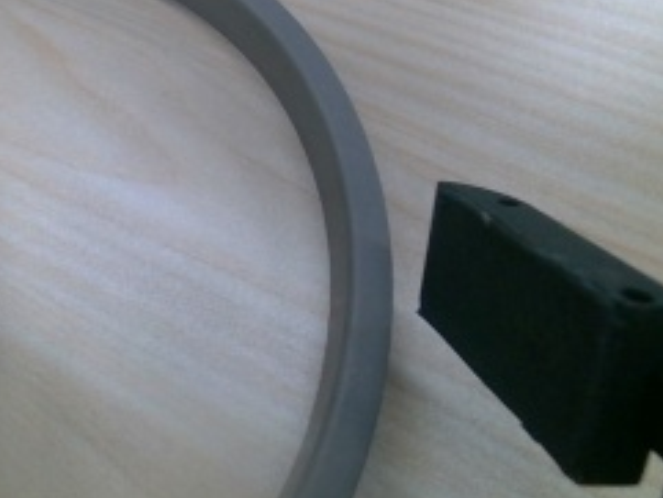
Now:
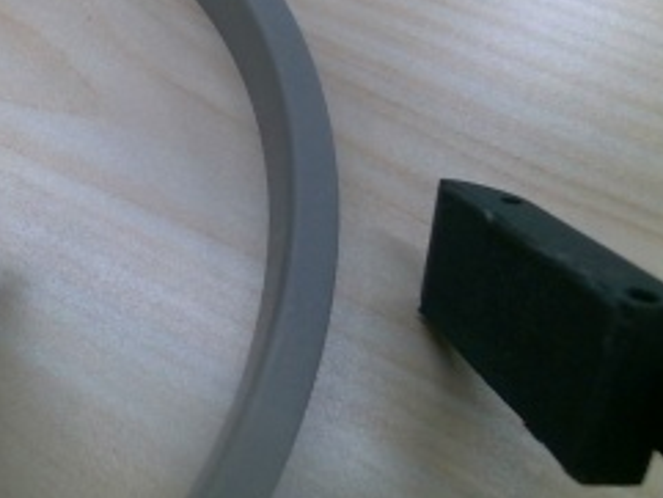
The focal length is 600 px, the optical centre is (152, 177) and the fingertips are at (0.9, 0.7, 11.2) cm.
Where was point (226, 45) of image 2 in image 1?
[288, 115]
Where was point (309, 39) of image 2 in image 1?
[363, 108]
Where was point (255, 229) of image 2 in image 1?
[319, 291]
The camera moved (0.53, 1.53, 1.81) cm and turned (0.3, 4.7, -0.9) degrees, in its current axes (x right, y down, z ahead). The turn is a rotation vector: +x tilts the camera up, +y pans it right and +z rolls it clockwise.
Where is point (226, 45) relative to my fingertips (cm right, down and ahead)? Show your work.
In image 1: (288, 115)
Lens distortion: small
Without the rotation = (288, 115) rotated by (-0.3, -4.7, 0.9) degrees = (238, 121)
Disparity in y = 121 - 45 = 76 px
Pixels from centre = 121 - 177 = -56 px
Depth = (focal length * move down - pixels from centre * move ahead) / disparity = (600 * 1.53 - (-56) * 1.81) / 76 = (918 - (-101.36)) / 76 = 1019.36 / 76 = 13.4 cm
Right of the camera = (x - centre x) * depth / focal length = (226 - 152) * 13.4 / 600 = 1.7 cm
Down from the camera = (y - centre y) * depth / focal length = (45 - 177) * 13.4 / 600 = -2.9 cm
Offset = (right, down, depth) - fingertips = (1.7, -2.9, 13.4) - (0.9, 0.7, 11.2) = (0.8, -3.6, 2.2) cm
If I closed now, would that point be between the fingertips? no
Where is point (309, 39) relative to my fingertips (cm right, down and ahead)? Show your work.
In image 1: (363, 108)
Lens distortion: small
Without the rotation = (363, 108) rotated by (-0.3, -4.7, 0.9) degrees = (310, 116)
Disparity in y = 116 - 39 = 77 px
Pixels from centre = 116 - 177 = -61 px
Depth = (focal length * move down - pixels from centre * move ahead) / disparity = (600 * 1.53 - (-61) * 1.81) / 77 = (918 - (-110.41)) / 77 = 1028.41 / 77 = 13.4 cm
Right of the camera = (x - centre x) * depth / focal length = (309 - 152) * 13.4 / 600 = 3.5 cm
Down from the camera = (y - centre y) * depth / focal length = (39 - 177) * 13.4 / 600 = -3.1 cm
Offset = (right, down, depth) - fingertips = (3.5, -3.1, 13.4) - (0.9, 0.7, 11.2) = (2.6, -3.8, 2.2) cm
If I closed now, would that point be between the fingertips? no
